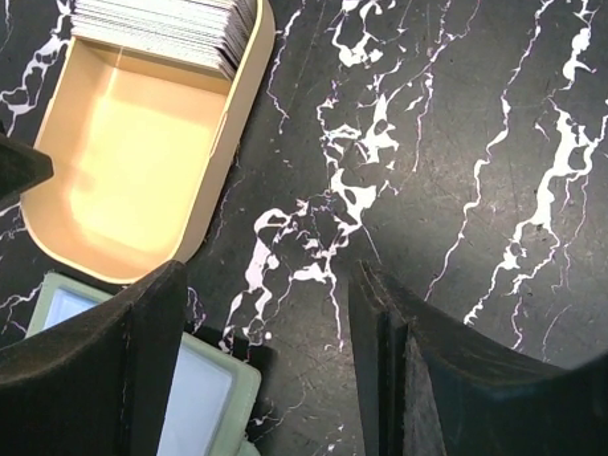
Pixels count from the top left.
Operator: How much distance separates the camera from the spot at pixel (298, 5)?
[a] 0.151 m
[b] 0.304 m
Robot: [b] 0.304 m
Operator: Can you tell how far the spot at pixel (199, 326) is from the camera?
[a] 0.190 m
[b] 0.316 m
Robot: [b] 0.316 m
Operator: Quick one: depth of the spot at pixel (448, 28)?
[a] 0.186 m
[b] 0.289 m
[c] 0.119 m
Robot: [b] 0.289 m
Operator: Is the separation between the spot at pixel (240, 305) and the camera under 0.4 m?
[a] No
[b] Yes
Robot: [b] Yes
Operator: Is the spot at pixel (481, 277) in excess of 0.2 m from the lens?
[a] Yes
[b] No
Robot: [a] Yes
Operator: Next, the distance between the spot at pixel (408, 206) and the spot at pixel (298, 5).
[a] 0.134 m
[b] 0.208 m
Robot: [a] 0.134 m
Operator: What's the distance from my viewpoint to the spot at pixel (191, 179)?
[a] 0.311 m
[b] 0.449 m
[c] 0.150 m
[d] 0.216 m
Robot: [a] 0.311 m
